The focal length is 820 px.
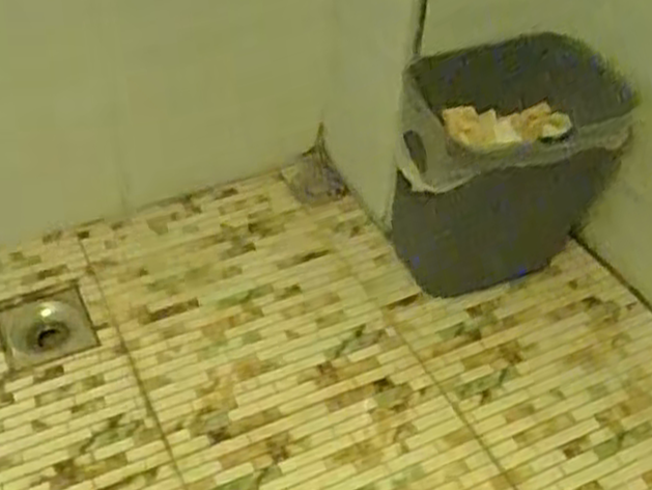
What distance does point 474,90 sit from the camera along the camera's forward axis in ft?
3.08

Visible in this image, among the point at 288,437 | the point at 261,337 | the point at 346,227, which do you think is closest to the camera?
the point at 288,437

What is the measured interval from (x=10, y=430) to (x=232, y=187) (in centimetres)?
45.9

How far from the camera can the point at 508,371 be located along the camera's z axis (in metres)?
0.94

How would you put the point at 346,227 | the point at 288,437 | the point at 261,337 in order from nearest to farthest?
the point at 288,437
the point at 261,337
the point at 346,227

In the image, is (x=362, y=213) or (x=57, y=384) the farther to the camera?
(x=362, y=213)

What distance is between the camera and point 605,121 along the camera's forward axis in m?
0.95

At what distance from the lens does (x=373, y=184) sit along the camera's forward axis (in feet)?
3.64

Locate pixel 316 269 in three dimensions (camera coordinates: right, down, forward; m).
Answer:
(-0.012, 0.031, 1.041)

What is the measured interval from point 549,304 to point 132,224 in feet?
1.82

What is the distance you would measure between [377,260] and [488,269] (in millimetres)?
139

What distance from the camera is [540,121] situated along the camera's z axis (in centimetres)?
98.8

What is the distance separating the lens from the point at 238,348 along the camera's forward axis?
947 mm

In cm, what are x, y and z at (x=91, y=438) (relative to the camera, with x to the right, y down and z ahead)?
(-24.8, 20.5, 85.6)

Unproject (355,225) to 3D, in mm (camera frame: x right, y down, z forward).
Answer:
(39, -25, 1093)

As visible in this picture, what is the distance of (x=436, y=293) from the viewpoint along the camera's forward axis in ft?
3.38

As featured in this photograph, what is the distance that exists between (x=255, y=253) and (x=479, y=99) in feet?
1.12

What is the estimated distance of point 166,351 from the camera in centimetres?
94.3

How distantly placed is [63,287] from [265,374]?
295 millimetres

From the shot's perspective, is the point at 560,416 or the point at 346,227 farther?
the point at 346,227

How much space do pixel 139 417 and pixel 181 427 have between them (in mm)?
50

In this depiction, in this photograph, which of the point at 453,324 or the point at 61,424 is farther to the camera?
the point at 453,324

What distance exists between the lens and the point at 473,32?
36.72 inches
